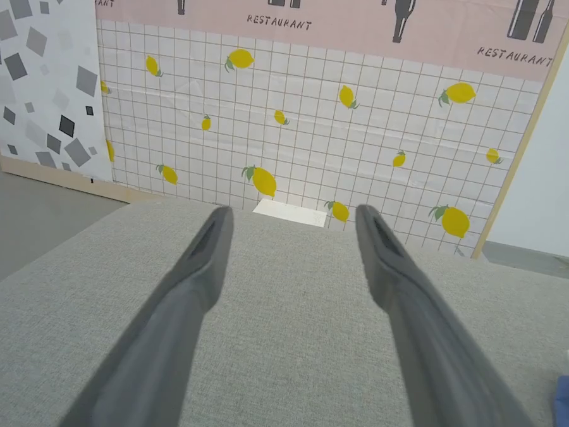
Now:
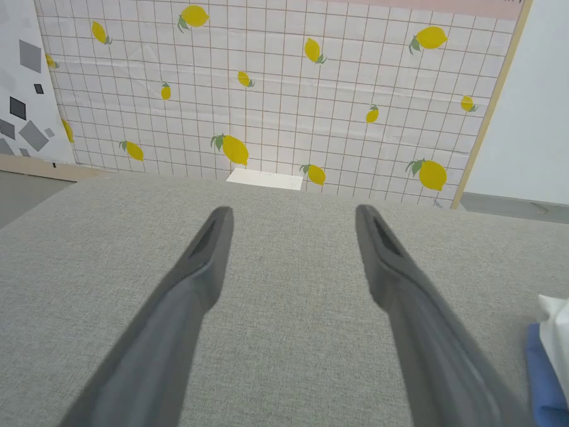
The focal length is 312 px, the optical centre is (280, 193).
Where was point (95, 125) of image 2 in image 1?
[136, 148]
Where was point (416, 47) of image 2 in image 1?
[446, 100]
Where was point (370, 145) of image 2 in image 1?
[395, 187]
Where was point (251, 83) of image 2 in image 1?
[286, 122]
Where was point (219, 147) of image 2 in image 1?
[249, 177]
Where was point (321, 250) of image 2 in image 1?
[357, 289]
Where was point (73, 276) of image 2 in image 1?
[136, 292]
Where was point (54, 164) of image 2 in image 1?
[91, 180]
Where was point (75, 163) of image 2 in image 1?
[112, 181]
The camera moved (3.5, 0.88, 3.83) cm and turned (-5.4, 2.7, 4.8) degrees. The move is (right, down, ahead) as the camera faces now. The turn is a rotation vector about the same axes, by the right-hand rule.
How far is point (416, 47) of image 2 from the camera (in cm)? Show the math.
In image 1: (446, 100)
Lens distortion: small
Corrected for the turn = (446, 100) rotated by (5.4, -2.7, -4.8) degrees = (423, 56)
Disparity in y = 56 − 47 = 9 px, too small to triangulate
Estimated depth ≈ 77.5 cm
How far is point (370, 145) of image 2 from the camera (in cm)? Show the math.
In image 1: (395, 187)
Lens distortion: small
Corrected for the turn = (395, 187) rotated by (5.4, -2.7, -4.8) degrees = (377, 149)
Disparity in x = 377 − 370 = 7 px, too small to triangulate
Estimated depth ≈ 91.4 cm
